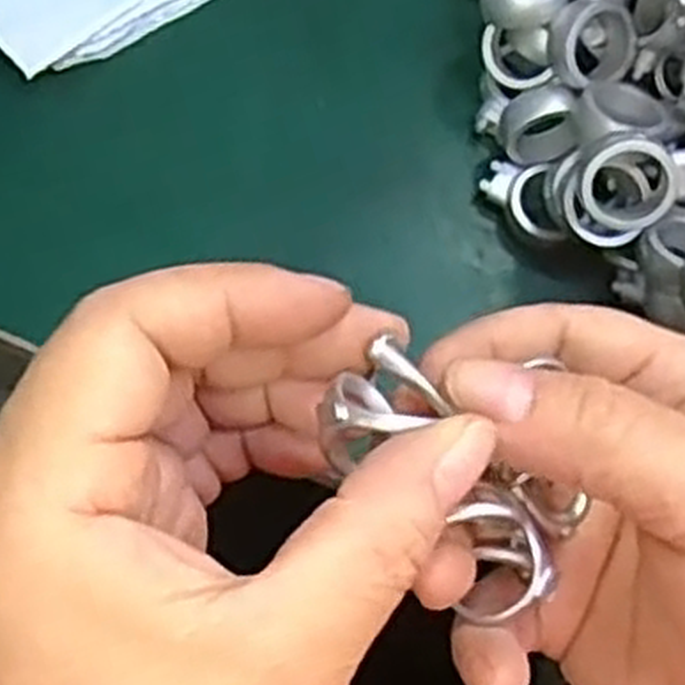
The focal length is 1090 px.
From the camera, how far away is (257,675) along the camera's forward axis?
16.6cm

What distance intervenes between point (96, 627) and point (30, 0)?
0.239m

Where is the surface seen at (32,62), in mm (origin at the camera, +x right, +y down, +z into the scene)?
(-95, -86, 332)

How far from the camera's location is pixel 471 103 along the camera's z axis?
0.348m

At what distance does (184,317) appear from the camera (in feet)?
0.585

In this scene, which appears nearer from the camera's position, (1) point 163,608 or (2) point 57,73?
(1) point 163,608

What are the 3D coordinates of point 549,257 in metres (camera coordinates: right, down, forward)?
(0.063, -0.026, 0.334)

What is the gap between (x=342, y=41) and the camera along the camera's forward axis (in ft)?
1.166

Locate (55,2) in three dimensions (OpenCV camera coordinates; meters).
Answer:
(-0.090, -0.106, 0.338)

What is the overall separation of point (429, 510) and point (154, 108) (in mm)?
212

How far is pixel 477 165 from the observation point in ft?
1.122

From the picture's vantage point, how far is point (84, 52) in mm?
341

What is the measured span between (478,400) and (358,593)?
0.044m

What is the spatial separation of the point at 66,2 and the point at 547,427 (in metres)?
0.225

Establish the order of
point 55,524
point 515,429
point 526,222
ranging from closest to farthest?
point 55,524, point 515,429, point 526,222

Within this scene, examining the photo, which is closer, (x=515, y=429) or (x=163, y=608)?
(x=163, y=608)

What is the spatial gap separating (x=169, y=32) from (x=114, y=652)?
0.239 m

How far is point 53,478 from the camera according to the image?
16.1cm

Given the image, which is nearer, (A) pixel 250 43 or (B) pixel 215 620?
(B) pixel 215 620

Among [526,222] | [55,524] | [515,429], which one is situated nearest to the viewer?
[55,524]

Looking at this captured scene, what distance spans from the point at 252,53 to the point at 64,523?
0.747 ft

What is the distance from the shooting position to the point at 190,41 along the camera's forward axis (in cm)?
35.1

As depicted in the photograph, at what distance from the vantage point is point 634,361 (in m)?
0.223
